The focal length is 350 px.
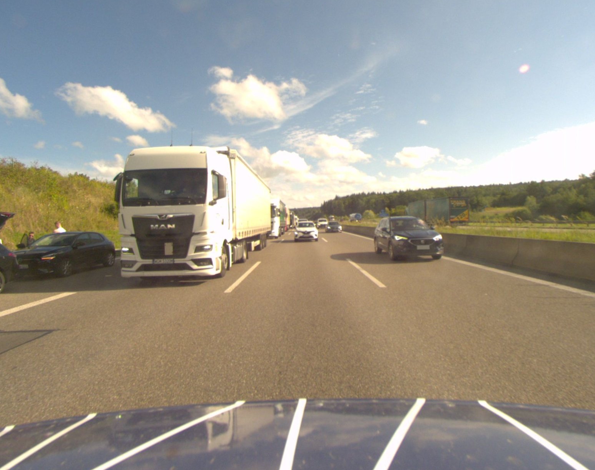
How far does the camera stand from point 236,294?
837 centimetres

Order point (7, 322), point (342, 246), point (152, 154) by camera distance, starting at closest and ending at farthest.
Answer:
point (7, 322), point (152, 154), point (342, 246)

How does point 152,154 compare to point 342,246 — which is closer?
point 152,154

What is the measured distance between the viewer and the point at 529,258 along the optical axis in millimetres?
10220

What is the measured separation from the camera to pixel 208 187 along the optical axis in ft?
29.3

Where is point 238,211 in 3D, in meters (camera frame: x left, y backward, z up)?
(2.02, -12.12, 0.83)

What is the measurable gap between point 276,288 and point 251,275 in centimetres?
260

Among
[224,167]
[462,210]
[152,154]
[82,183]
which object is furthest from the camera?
[462,210]

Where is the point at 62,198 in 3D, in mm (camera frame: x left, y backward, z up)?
(18757, -28185, 2941)

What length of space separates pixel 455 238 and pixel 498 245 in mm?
3440

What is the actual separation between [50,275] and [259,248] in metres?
10.1

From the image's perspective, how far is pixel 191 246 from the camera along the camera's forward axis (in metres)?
8.78

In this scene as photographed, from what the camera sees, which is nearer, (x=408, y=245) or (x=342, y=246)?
(x=408, y=245)

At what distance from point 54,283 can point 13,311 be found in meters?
3.77

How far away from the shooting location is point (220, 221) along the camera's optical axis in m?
9.80

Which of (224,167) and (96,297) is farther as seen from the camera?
(224,167)

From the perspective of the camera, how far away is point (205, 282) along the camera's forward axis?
10207 millimetres

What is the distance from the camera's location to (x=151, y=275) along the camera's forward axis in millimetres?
8776

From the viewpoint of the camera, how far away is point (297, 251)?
1899 cm

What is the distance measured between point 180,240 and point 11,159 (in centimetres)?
3048

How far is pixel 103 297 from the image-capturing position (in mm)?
8508

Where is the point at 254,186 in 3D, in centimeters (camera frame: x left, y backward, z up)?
(194, -1599, 222)

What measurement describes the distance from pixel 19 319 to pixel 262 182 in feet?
46.3
